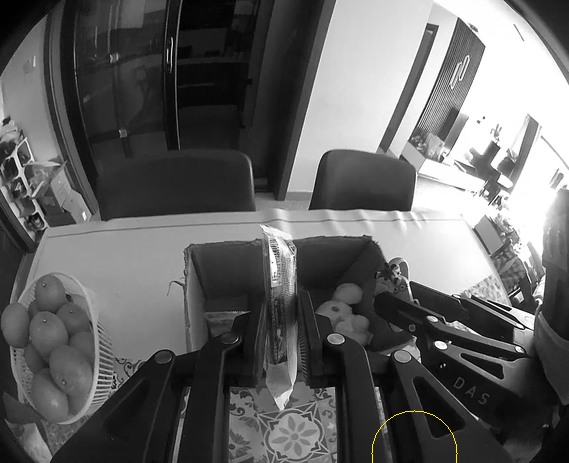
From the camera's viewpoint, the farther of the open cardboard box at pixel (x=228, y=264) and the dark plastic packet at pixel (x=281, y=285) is the open cardboard box.
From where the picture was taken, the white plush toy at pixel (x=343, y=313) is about 28.6cm away.
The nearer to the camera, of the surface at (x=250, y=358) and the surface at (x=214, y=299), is the surface at (x=250, y=358).
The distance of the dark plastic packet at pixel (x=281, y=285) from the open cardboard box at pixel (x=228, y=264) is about 15.8cm.
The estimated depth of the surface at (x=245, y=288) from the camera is 31.9cm.
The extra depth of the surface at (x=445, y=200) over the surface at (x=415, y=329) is 208.8cm.
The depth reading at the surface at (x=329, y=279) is 34.5cm.
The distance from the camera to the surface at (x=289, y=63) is 97.9cm.
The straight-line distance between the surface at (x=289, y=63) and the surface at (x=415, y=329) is 141.8cm.
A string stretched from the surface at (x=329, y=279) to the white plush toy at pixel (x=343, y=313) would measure 7.2cm.
